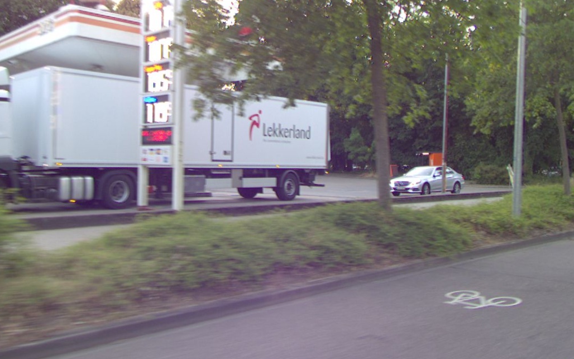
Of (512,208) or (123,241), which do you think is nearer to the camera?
(123,241)

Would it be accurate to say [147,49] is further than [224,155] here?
No

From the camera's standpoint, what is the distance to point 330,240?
314 inches

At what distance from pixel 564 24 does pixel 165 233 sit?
13.0 metres

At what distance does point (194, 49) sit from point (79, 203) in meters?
9.21

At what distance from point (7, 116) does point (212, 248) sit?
8888 millimetres

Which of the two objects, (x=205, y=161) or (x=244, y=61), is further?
(x=205, y=161)

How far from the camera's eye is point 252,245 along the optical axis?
280 inches

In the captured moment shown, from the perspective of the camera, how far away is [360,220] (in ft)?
30.2

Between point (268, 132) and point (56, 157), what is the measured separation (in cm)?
822

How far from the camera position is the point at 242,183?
19.2 metres

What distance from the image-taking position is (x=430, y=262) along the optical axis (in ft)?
29.7

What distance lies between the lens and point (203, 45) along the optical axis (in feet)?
31.3

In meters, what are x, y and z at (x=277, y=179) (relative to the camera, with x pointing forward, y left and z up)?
(20.56, 0.39, 0.02)

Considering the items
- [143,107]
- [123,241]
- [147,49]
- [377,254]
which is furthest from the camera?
[143,107]

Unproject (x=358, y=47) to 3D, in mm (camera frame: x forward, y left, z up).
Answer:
(11803, -1462, 2646)

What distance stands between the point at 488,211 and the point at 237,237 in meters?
7.38

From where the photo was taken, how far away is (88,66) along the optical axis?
17107 mm

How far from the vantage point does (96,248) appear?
6.55m

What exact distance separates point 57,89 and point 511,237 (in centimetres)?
1108

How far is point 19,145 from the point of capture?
14.9 meters

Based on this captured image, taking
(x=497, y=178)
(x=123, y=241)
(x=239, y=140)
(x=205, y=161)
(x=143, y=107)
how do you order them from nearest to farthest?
(x=123, y=241) → (x=143, y=107) → (x=205, y=161) → (x=239, y=140) → (x=497, y=178)

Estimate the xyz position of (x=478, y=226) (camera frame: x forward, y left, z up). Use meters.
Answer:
(12.13, -3.88, -0.92)
